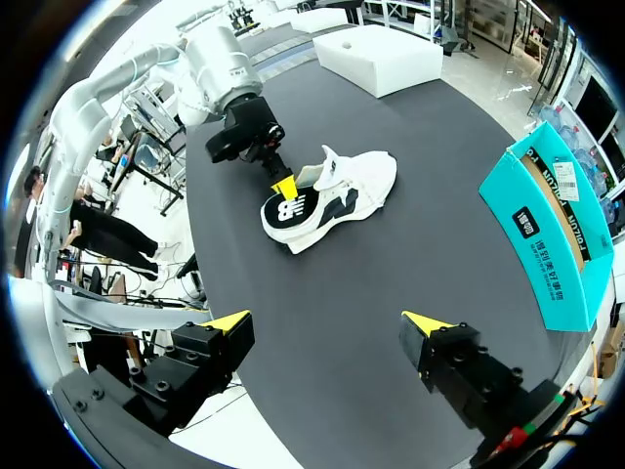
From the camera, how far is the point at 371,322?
About 34.9 centimetres.

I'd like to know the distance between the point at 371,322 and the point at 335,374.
About 12.6 centimetres.

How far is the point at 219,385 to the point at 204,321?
About 100.2 centimetres.

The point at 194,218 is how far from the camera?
About 52.2 centimetres.

